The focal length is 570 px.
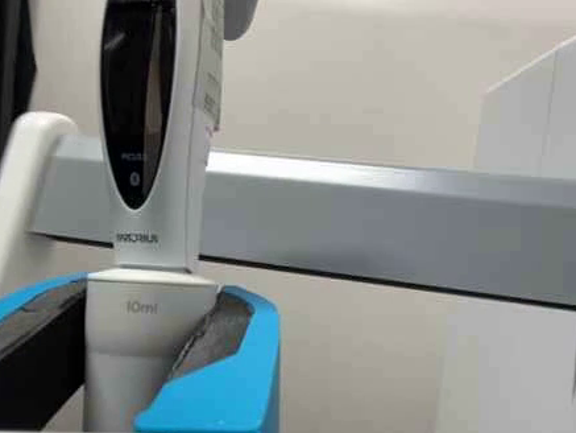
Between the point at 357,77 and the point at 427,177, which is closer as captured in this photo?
the point at 427,177

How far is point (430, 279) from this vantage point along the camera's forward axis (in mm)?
224

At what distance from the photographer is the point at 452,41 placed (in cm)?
95.9

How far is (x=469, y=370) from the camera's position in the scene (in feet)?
1.442

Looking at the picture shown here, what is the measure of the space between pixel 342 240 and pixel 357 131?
0.767 meters

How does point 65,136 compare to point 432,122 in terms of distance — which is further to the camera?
point 432,122

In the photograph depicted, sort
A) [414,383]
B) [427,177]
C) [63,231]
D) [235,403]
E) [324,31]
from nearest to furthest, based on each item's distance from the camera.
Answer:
1. [235,403]
2. [427,177]
3. [63,231]
4. [414,383]
5. [324,31]

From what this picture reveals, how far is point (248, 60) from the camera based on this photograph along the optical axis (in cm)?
104.2

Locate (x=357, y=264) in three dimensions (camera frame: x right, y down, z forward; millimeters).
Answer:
(29, 20, 234)

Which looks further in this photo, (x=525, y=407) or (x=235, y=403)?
(x=525, y=407)

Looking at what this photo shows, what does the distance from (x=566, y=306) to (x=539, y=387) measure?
4.96 inches

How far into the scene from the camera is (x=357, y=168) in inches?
9.77

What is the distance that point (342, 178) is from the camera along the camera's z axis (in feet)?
0.806

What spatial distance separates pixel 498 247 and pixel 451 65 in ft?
2.636

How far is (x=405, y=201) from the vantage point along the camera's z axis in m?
0.234

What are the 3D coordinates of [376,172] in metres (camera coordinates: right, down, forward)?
(0.038, -0.019, 0.243)

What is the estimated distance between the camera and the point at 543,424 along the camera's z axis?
305 mm

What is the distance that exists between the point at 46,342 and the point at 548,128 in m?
0.334

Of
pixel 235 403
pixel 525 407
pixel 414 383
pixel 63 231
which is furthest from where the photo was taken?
pixel 414 383

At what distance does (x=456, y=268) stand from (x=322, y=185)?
6.7cm

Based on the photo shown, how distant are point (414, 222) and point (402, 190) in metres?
0.015

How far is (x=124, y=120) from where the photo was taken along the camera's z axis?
11.9 centimetres

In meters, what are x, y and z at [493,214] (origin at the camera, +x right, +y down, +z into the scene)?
(0.082, -0.001, 0.224)
